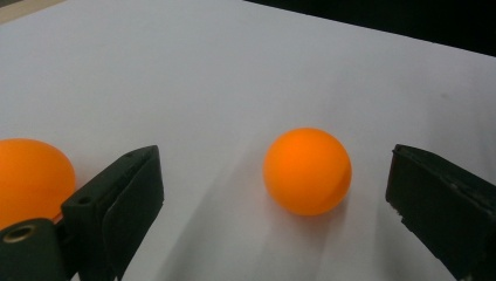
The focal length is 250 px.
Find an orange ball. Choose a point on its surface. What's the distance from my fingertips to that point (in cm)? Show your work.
Where the fingertips would meet: pixel (269, 157), depth ≈ 11.4 cm
Orange ball: pixel (307, 164), depth ≈ 10.2 cm
Ahead = object depth − fingertip depth = 10.2 − 11.4 = -1.2 cm
Right of the fingertips ≈ 1.4 cm
Down from the fingertips ≈ 0.2 cm
Straight-line distance = √(ahead² + right² + down²) = √((-1.2)² + 1.4² + 0.2²) = 1.9 cm
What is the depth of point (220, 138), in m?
0.159
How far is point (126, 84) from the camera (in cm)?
19.0
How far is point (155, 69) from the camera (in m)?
0.204
